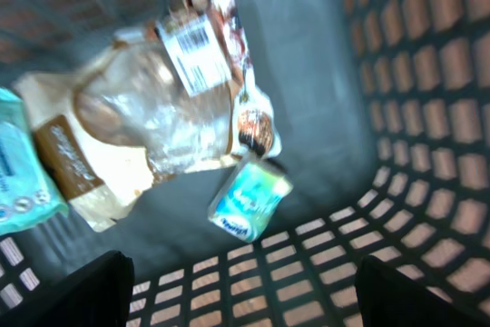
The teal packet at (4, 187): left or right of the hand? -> Left.
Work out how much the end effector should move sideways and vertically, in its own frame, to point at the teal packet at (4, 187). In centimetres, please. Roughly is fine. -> Left by 19 centimetres, down by 5 centimetres.
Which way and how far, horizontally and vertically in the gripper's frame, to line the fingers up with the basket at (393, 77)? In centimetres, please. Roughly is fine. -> Right by 11 centimetres, up by 3 centimetres.
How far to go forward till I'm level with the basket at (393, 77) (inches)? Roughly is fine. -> ~6 inches.
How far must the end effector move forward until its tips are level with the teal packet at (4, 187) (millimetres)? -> ~130 millimetres.
